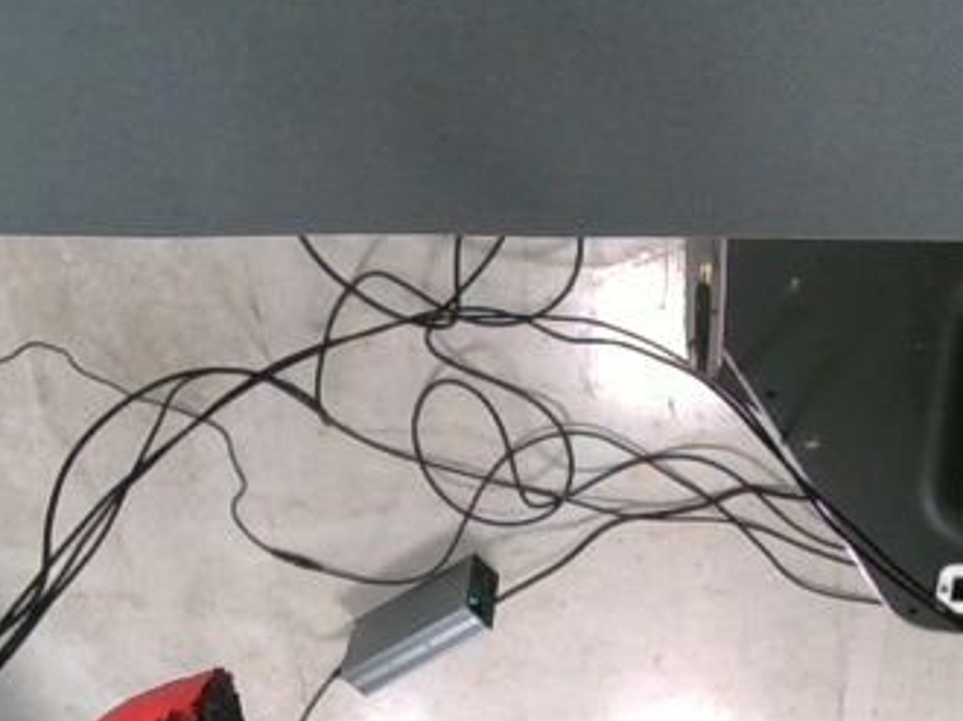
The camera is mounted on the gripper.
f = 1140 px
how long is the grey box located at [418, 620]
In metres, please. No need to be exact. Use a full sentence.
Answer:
Judging from the image, the grey box located at [418, 620] is about 0.23 m long.
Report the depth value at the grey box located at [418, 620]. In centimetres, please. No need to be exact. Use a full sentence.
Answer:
Along the camera's viewing axis, the grey box located at [418, 620] is 139 cm out.
